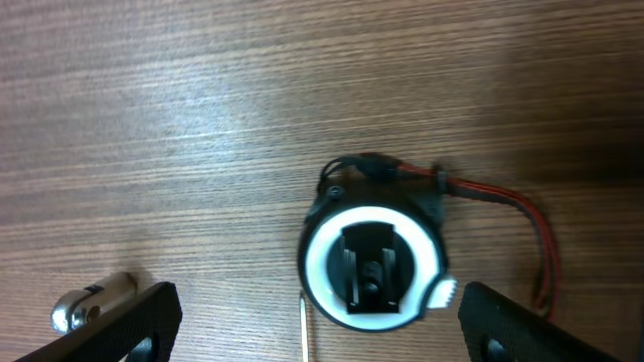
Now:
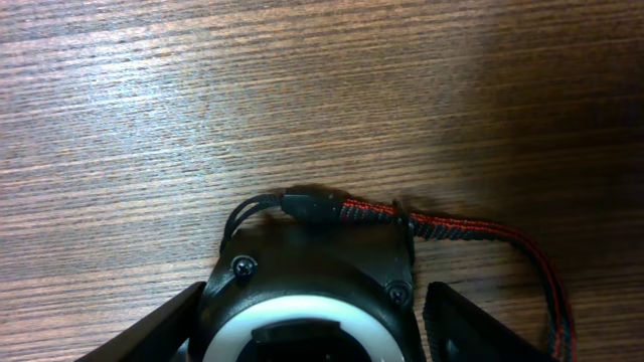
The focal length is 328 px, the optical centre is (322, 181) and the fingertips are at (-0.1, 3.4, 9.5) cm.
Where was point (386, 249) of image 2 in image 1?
[428, 191]
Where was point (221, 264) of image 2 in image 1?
[320, 196]
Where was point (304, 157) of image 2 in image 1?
[380, 132]
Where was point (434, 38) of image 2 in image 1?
[473, 53]
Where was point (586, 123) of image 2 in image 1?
[587, 113]
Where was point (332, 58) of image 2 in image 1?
[402, 66]
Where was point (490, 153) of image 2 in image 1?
[514, 133]
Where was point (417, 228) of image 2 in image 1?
[449, 188]
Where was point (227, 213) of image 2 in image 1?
[323, 169]
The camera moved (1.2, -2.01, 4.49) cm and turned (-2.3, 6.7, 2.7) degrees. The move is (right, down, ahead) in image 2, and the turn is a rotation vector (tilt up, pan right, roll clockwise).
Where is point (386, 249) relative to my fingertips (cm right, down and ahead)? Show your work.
Same point in image 1: (428, 191)
Lens distortion: small
Without the rotation = (428, 191) rotated by (2.3, -6.7, -2.7) degrees = (387, 174)
Shift in y = 174 − 249 = -75 px
Pixels from centre = 174 − 181 = -7 px
Depth = (focal length × move down − pixels from centre × move ahead) / shift = (328 × (-2.01) − (-7) × 4.49) / (-75) = (-659.28 − (-31.43)) / (-75) = -627.85 / (-75) = 8.4 cm
Right of the camera = (x − centre x) × depth / focal length = (386 − 322) × 8.4 / 328 = 1.6 cm
Down from the camera = (y − centre y) × depth / focal length = (249 − 181) × 8.4 / 328 = 1.7 cm
From the fingertips = (right, down, depth) − fingertips = (1.6, 1.7, 8.4) − (-0.1, 3.4, 9.5) = (1.7, -1.7, -1.1) cm
Between the fingers? no
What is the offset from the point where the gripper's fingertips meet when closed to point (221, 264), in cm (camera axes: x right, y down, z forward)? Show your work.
Same point in image 1: (320, 196)
Lens distortion: small
Without the rotation = (320, 196) rotated by (2.3, -6.7, -2.7) degrees = (282, 184)
Shift in y = 184 − 264 = -80 px
Pixels from centre = 184 − 181 = 3 px
Depth = (focal length × move down − pixels from centre × move ahead) / shift = (328 × (-2.01) − 3 × 4.49) / (-80) = (-659.28 − 13.47) / (-80) = -672.75 / (-80) = 8.4 cm
Right of the camera = (x − centre x) × depth / focal length = (221 − 322) × 8.4 / 328 = -2.6 cm
Down from the camera = (y − centre y) × depth / focal length = (264 − 181) × 8.4 / 328 = 2.1 cm
From the fingertips = (right, down, depth) − fingertips = (-2.6, 2.1, 8.4) − (-0.1, 3.4, 9.5) = (-2.5, -1.3, -1.1) cm
Between the fingers? maybe
